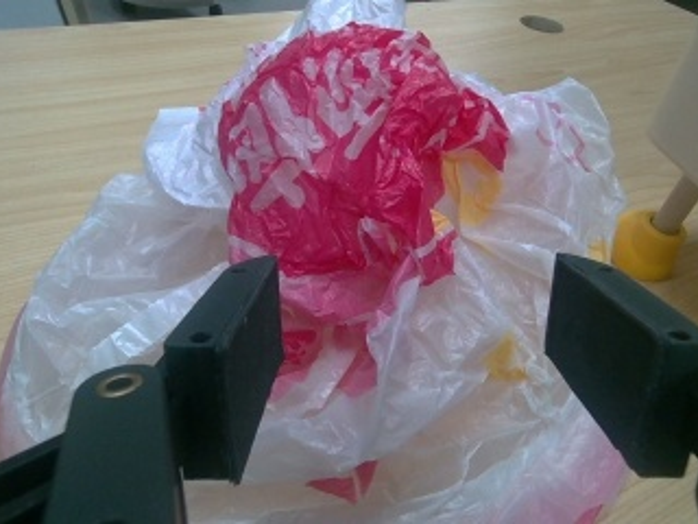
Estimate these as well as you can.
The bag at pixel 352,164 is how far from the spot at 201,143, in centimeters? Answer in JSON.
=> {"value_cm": 7.0}
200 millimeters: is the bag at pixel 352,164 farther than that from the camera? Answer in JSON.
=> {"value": false}
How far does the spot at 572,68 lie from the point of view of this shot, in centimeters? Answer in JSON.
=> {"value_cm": 43.4}
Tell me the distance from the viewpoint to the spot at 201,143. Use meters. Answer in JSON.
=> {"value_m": 0.180}
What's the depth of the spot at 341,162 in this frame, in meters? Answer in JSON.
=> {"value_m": 0.142}
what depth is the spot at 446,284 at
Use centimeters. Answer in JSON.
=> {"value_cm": 14.4}
